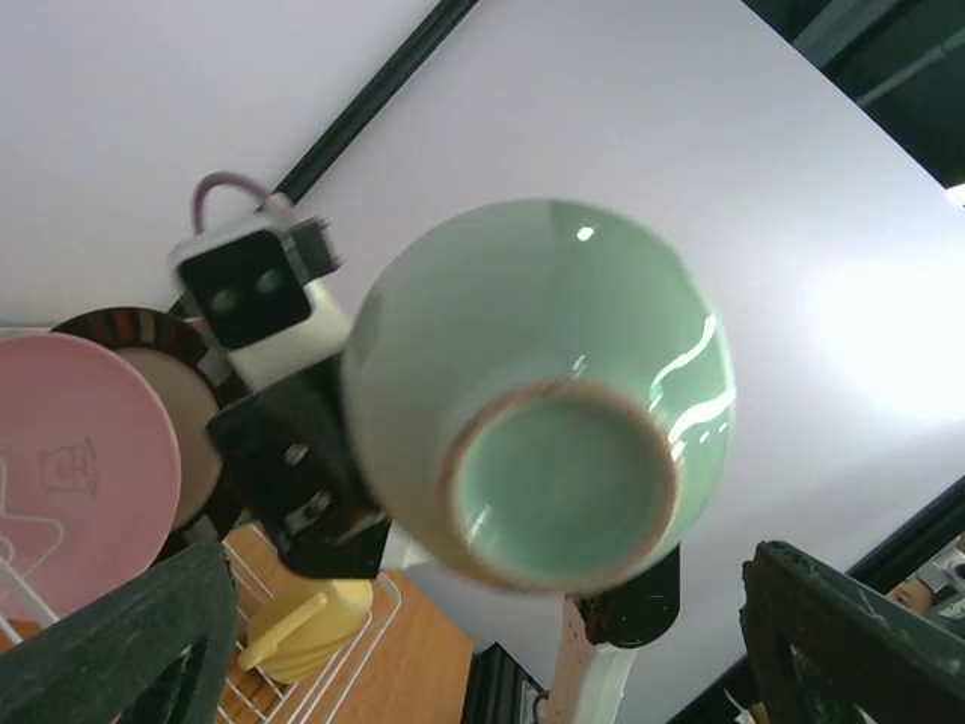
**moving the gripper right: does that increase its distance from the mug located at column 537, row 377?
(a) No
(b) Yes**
(a)

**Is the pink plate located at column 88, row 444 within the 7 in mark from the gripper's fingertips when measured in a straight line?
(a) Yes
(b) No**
(b)

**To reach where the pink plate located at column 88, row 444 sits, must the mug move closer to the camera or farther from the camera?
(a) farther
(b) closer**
(a)

